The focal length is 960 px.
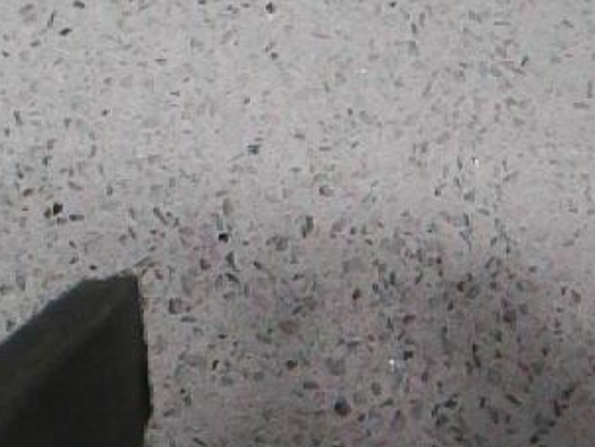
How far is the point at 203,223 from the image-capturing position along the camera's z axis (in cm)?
19.7

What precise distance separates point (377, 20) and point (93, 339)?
12.6 cm

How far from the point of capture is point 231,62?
206 millimetres

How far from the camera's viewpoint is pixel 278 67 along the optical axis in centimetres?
20.6

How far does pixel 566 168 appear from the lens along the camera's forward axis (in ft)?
0.661

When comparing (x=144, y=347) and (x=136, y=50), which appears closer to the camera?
(x=144, y=347)

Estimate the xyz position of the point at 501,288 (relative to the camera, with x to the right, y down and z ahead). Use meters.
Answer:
(0.041, 0.013, 0.195)

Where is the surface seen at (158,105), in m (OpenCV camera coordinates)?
(-0.029, -0.025, 0.203)

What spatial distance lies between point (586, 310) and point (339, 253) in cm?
5.1

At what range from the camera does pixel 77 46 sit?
20.7cm

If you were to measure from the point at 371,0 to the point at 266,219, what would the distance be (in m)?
0.055

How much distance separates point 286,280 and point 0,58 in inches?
2.99

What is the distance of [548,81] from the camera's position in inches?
8.12

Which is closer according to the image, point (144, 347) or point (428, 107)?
point (144, 347)

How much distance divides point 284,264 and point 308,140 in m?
0.027

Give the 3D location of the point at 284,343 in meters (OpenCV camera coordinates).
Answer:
(-0.002, 0.023, 0.191)

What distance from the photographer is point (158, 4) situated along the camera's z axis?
20.9cm

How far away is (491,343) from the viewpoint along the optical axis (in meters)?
0.192

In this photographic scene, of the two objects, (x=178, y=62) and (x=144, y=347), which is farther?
(x=178, y=62)

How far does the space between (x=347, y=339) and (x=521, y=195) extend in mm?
47

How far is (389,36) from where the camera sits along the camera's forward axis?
0.684ft
